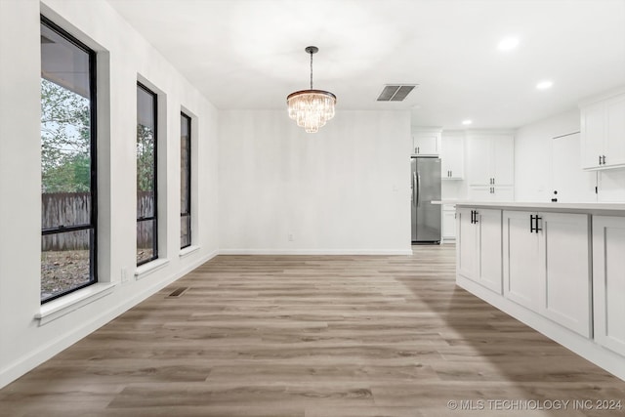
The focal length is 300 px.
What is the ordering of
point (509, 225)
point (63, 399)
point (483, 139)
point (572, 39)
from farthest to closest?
1. point (483, 139)
2. point (572, 39)
3. point (509, 225)
4. point (63, 399)

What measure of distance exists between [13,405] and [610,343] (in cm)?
310

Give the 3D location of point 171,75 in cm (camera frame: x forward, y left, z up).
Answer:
(374, 177, 166)

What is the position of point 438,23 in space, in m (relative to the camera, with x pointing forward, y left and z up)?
(2.85, -1.21, 1.76)

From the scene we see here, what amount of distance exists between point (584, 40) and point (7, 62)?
4878mm

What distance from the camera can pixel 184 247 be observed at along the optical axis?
14.7 feet

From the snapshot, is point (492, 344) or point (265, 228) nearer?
point (492, 344)

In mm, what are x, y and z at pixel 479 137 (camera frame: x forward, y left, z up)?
(7121, -3993, 1699)

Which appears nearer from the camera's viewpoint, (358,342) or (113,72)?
(358,342)

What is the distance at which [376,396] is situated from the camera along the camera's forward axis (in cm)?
150

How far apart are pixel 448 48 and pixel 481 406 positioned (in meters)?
3.38

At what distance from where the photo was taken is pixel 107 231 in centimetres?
249

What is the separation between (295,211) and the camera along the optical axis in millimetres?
5660

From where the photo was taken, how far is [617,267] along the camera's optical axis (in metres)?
1.62

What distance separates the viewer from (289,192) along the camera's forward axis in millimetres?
5648

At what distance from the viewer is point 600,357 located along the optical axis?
1.75m

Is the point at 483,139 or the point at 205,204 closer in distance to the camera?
the point at 205,204

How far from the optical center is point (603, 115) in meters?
4.77

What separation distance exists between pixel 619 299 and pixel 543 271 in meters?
0.55

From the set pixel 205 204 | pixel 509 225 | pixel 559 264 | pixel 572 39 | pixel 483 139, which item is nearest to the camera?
pixel 559 264

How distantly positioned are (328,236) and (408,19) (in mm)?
3748

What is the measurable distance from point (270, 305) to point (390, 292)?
4.33ft

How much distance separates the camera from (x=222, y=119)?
5.63 m
